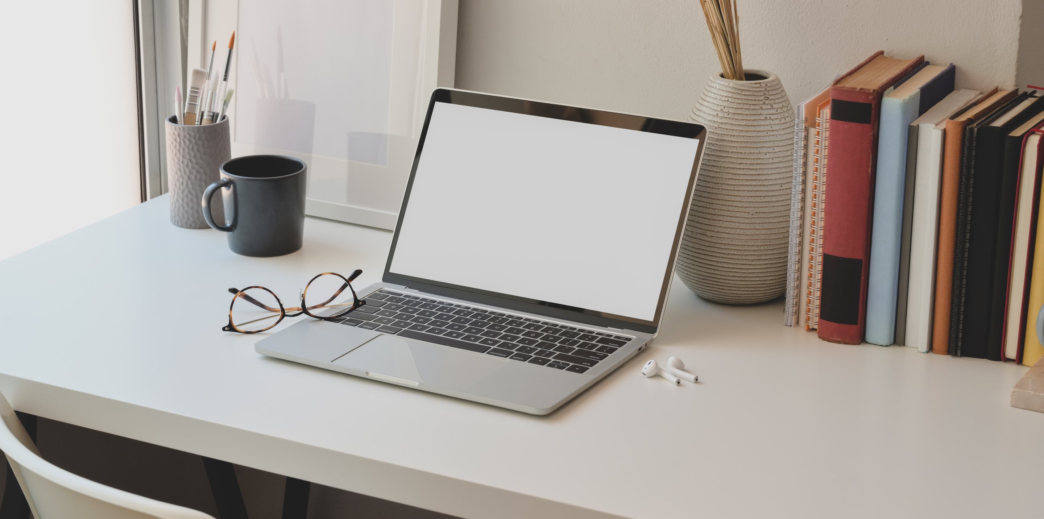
Q1. What depth would a depth sensor at the camera report for the book located at (852, 193) in metres? Format: JSON
A1. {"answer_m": 1.25}

Q2. What depth would a depth sensor at the camera report for the ribbed ceramic vase in metres? Format: JSON
A2. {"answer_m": 1.31}

Q3. What depth would a depth sensor at the camera report for the white book located at (928, 214) in metres? Format: JSON
A3. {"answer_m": 1.23}

Q4. What depth would a depth sensor at the camera report for the light blue book located at (894, 191) in metres? Format: JSON
A4. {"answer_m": 1.24}

Q5. What depth would a depth sensor at the camera report for the laptop keyboard in metres? Format: JSON
A5. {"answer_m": 1.27}

Q6. What depth would a depth sensor at the camera report for the laptop located at (518, 255) in metres? Format: JSON
A6. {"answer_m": 1.34}

